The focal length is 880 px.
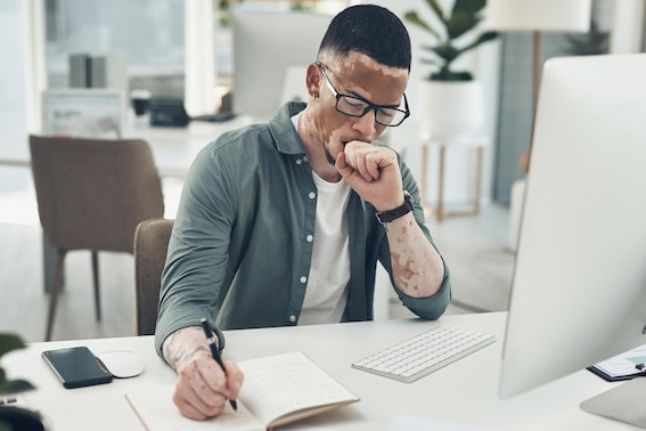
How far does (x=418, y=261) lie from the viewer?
1.63 metres

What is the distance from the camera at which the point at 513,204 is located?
16.9 ft

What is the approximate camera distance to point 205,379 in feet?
3.85

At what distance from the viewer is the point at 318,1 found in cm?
762

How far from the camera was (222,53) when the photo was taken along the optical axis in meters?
7.60

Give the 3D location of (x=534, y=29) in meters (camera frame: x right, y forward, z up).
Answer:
(1.03, 4.31, 0.91)

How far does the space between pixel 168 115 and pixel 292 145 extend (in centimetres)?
245

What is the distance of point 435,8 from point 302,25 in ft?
5.44

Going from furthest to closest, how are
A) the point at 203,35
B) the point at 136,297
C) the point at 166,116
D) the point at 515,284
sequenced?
the point at 203,35 → the point at 166,116 → the point at 136,297 → the point at 515,284

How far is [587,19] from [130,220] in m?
2.55

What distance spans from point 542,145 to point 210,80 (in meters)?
6.18

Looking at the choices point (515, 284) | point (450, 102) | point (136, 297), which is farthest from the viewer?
point (450, 102)

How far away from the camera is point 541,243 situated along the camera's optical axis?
1.04 metres

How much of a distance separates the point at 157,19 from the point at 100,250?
4.13 metres

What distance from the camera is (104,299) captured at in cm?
399

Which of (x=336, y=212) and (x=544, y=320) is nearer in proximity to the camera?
(x=544, y=320)

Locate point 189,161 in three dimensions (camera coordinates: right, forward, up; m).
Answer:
(-0.48, 3.19, 0.20)

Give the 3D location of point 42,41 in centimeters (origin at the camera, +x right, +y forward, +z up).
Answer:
(-211, 662, 131)

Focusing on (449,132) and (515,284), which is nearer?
(515,284)

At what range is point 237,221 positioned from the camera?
165cm

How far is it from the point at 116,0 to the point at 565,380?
5.97m

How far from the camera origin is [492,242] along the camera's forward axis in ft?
16.9
